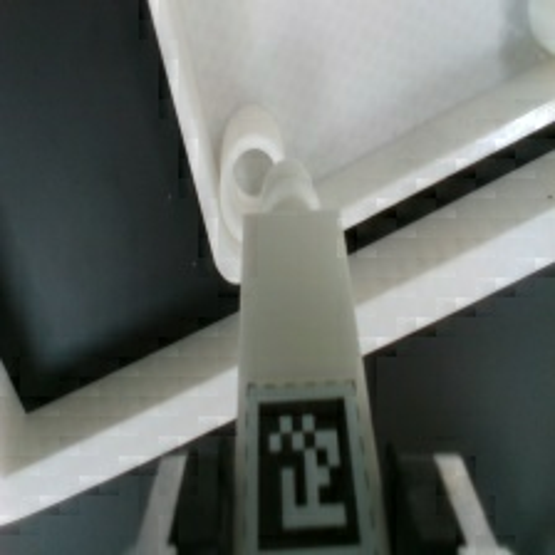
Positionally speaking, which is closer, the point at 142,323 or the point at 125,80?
the point at 125,80

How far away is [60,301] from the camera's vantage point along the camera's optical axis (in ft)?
0.747

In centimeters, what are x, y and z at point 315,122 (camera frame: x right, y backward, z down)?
(1.8, -20.7, -4.5)

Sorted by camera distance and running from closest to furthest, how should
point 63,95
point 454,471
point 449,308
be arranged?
point 454,471 < point 63,95 < point 449,308

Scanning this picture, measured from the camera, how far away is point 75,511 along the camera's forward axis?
0.916 ft

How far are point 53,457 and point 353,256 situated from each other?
0.614 ft

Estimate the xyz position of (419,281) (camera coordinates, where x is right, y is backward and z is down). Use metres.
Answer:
(0.076, -0.216, 0.003)

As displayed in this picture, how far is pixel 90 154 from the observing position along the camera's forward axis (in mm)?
204

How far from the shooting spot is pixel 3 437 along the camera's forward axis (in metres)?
0.232

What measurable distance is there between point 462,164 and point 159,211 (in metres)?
0.158

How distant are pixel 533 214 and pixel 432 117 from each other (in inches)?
2.49

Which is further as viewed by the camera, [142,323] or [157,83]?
[142,323]

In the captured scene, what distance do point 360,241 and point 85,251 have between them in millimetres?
159

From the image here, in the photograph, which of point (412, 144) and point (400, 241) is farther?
point (400, 241)

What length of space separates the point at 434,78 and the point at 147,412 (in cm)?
18.8

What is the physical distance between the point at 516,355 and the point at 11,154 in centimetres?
31.9

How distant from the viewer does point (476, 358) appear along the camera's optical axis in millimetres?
272

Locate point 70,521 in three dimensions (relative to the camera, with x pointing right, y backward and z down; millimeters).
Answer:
(-151, -282, 100)

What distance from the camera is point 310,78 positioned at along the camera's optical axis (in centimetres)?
20.0

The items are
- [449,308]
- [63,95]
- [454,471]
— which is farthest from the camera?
[449,308]

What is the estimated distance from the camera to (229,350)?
230 mm

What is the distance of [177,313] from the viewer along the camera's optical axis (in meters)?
0.239

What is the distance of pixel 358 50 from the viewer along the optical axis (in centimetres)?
19.8
